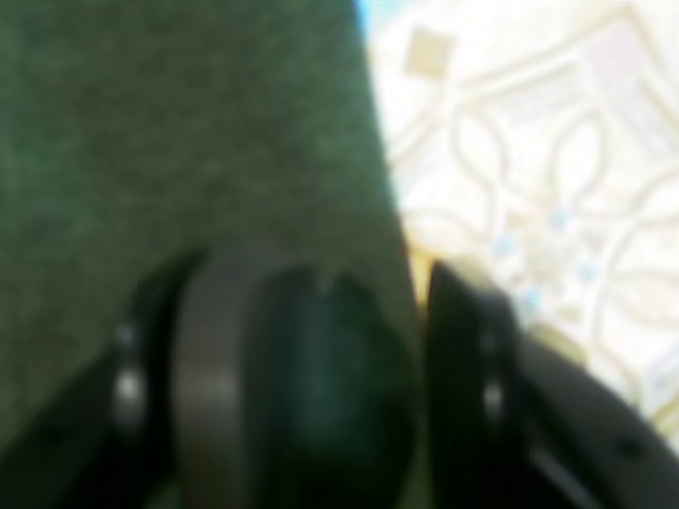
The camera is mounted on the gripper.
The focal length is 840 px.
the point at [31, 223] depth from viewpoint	5 in.
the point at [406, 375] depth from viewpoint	5 in.
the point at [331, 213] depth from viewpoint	5 in.
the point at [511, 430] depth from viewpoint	3 in.
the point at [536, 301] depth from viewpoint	5 in.
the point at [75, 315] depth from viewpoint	5 in.
